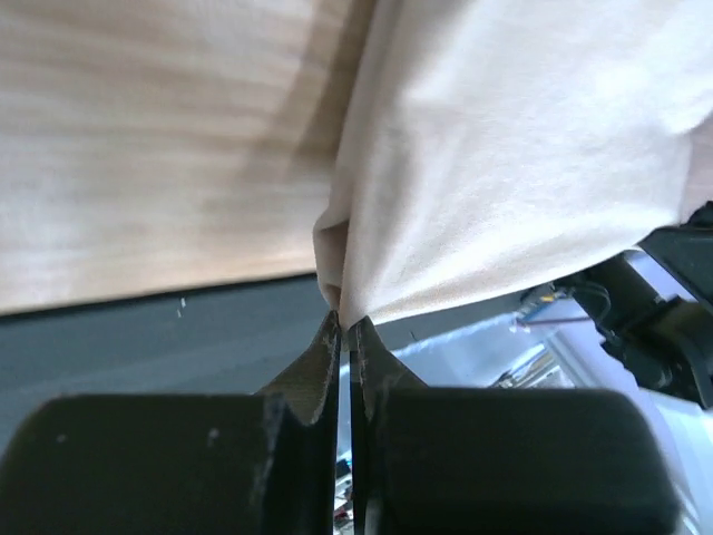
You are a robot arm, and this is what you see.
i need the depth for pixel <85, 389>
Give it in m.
0.173 m, roughly.

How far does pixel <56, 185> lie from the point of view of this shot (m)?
Looks like 0.105 m.

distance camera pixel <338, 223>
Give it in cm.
It's 14.6 cm away.

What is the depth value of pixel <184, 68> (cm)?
About 9.8 cm.

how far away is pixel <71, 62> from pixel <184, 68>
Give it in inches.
Straight line: 0.9 in.

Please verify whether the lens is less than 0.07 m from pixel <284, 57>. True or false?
false

